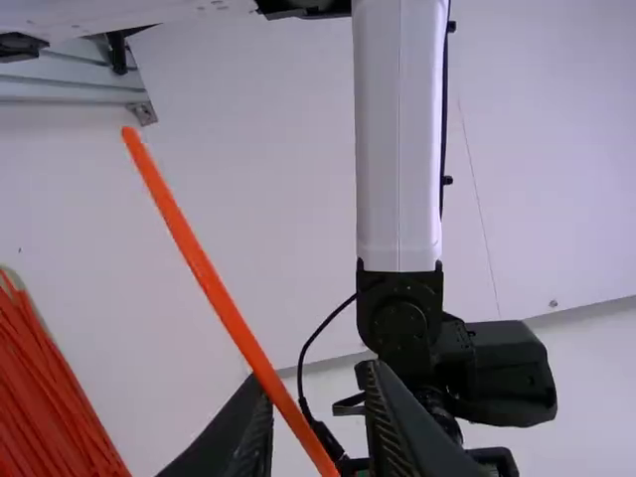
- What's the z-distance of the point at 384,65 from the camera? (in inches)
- 8.8 inches.
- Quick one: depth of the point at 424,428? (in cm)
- 6.3 centimeters.
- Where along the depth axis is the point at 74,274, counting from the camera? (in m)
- 0.519 meters.
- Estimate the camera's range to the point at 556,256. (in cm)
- 79.0 centimeters.
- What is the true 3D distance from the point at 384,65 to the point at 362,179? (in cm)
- 6.7 centimeters.
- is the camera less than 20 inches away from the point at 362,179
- Yes.
